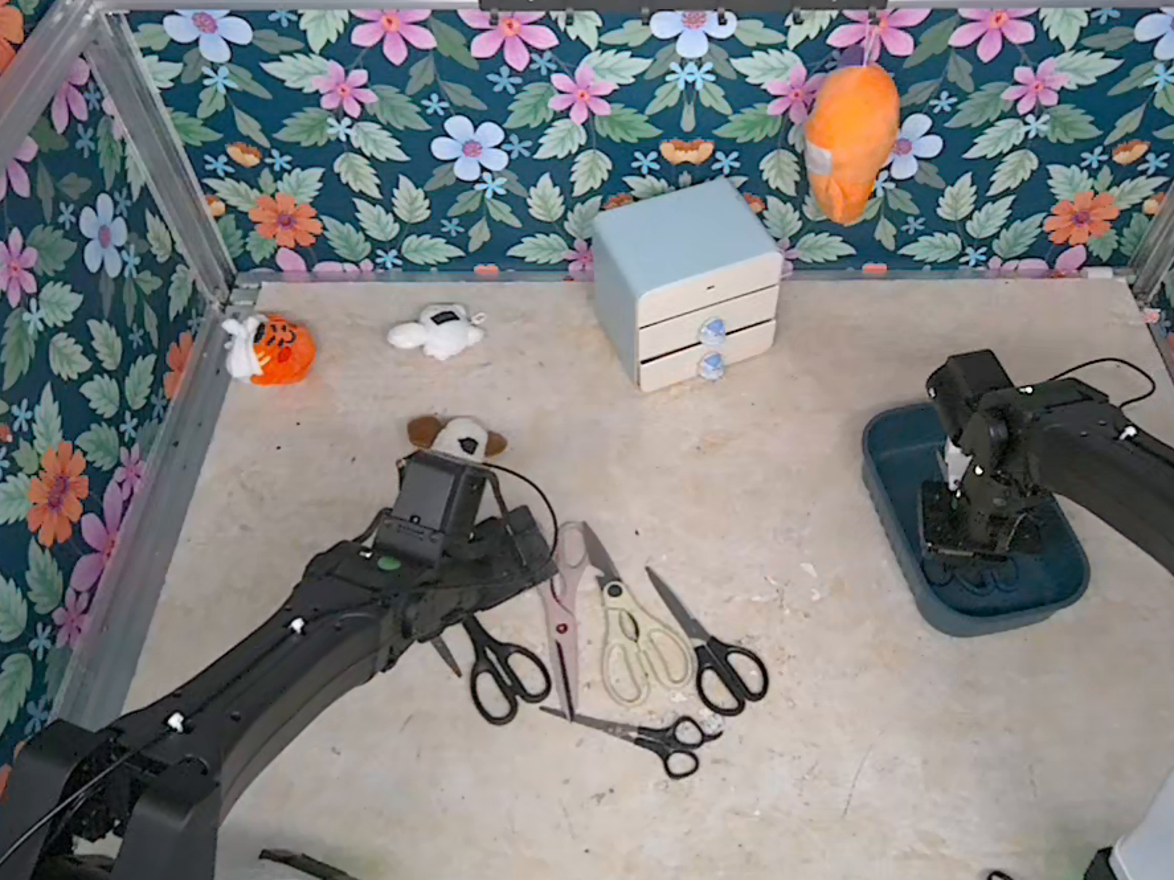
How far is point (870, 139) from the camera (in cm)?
98.8
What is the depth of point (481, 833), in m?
0.82
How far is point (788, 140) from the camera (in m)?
1.12
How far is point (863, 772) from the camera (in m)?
0.85
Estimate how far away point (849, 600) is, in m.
0.96
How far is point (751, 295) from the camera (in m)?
1.06
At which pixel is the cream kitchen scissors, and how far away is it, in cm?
(638, 645), 91.6 cm
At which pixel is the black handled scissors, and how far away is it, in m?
(729, 678), 0.902 m
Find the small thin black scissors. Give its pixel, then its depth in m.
(678, 743), 0.861 m
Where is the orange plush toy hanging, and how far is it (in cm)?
(855, 126), 98.3 cm
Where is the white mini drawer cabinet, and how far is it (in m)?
(687, 279), 1.017 m
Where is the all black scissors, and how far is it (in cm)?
(503, 674), 90.2 cm
